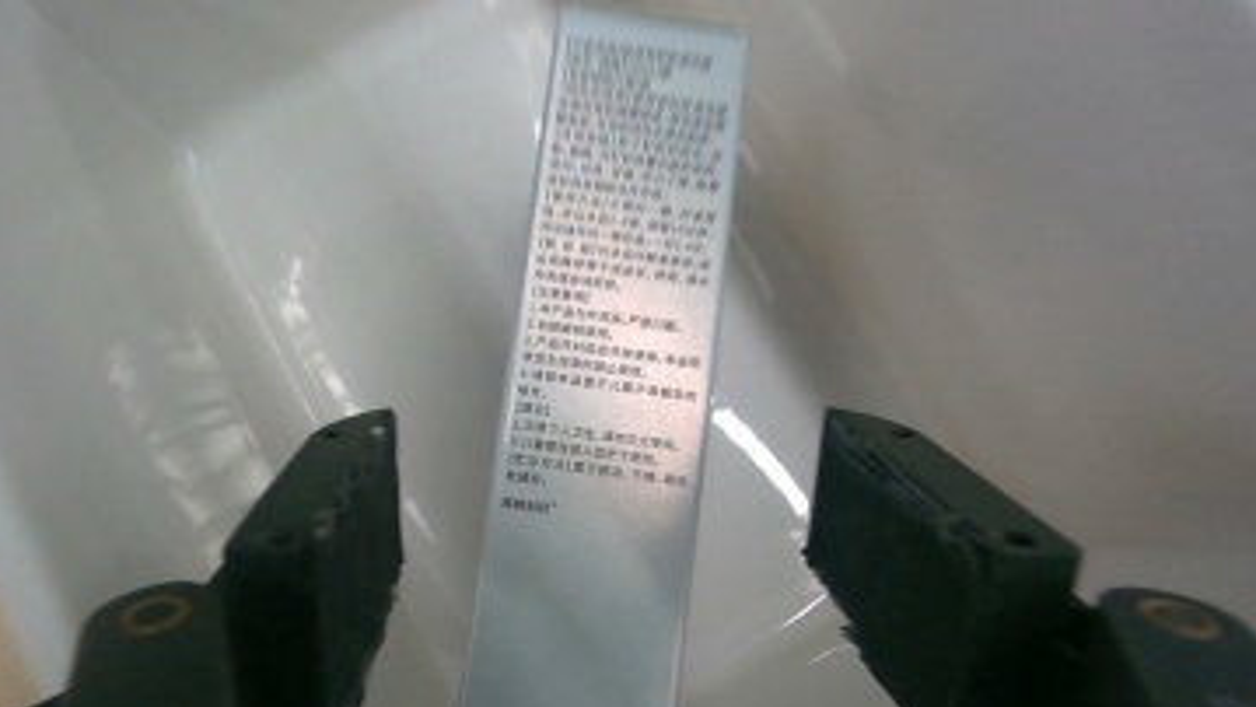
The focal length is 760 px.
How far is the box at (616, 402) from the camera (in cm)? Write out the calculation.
Real span ≈ 3.3 cm
Edge pixels: (508, 390), (709, 414)
Span in the image = √((709 − 508)² + (414 − 390)²) = 202 px
Distance = focal length × real span ÷ span in the image = 760 × 3.3 ÷ 202 = 12.4 cm
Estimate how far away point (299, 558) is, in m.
0.07
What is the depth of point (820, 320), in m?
0.22
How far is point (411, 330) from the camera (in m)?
0.23
